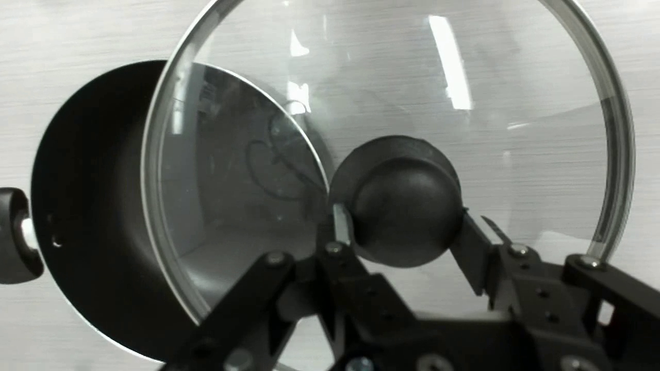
additional distance the surface at column 382, row 96 beyond the surface at column 351, row 276: 25.7 centimeters.
camera range to the surface at column 356, row 205: 15.5 centimeters.
estimated depth of the surface at column 104, row 83: 30.0 centimeters.
the surface at column 26, row 66 z distance from camera: 40.0 centimeters.
point-to-point distance the surface at column 109, row 31–the surface at column 104, row 83: 11.9 centimeters.
